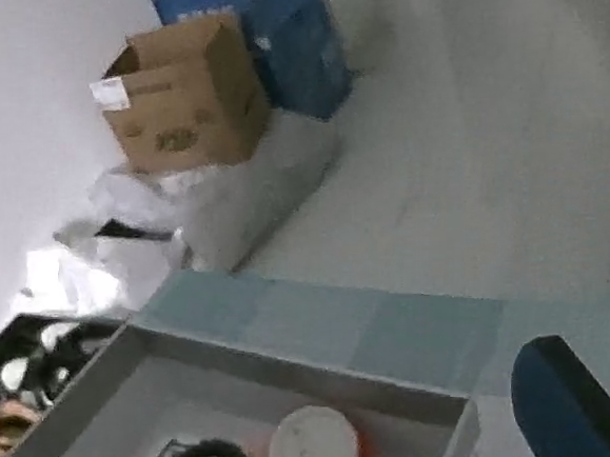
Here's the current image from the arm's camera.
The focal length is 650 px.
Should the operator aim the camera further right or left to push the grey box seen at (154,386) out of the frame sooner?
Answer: right
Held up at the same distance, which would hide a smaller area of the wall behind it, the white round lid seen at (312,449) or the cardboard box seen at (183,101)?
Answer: the white round lid
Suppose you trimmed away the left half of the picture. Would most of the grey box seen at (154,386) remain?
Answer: no
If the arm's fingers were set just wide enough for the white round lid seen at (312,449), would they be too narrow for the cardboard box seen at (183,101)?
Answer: yes
